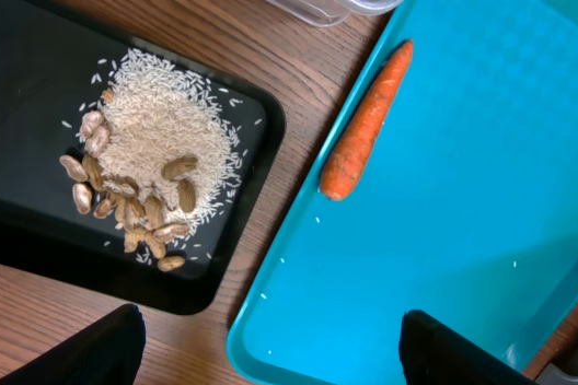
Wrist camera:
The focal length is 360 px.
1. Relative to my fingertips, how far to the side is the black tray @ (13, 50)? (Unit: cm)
Should be 18.1 cm to the left.
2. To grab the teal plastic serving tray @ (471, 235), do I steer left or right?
Right, that's it.
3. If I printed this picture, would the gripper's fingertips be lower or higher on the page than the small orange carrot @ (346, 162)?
The gripper's fingertips are lower in the picture.
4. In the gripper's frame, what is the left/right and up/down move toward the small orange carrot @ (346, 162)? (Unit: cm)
To line the gripper up with the small orange carrot @ (346, 162) in its own frame, it should move 5.5 cm to the right and 2.2 cm down.
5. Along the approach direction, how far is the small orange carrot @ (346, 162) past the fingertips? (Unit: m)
0.181 m from the fingertips.
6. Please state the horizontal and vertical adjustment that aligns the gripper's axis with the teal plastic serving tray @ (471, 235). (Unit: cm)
Move the gripper 18.2 cm to the right and 10.2 cm down.
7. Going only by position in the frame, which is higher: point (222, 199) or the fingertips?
Point (222, 199) is higher in the frame.
